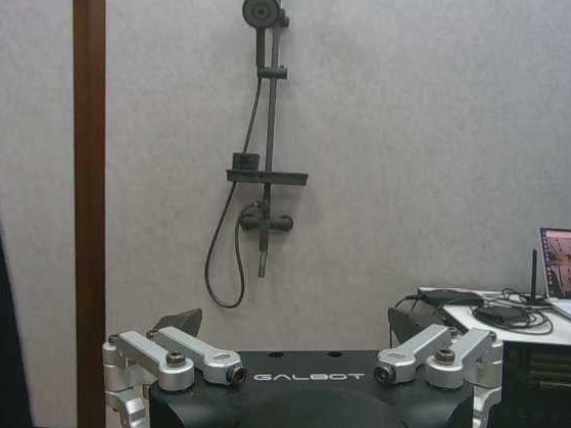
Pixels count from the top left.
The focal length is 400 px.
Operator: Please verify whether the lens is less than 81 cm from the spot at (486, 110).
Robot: No
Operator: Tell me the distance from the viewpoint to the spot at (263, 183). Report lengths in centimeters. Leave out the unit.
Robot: 138
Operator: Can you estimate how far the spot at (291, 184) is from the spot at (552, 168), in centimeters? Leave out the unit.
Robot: 95
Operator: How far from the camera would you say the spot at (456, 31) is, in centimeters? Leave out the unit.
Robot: 145
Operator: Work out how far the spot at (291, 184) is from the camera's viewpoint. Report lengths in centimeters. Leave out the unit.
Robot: 139
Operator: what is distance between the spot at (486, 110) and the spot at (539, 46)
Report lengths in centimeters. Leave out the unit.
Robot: 28
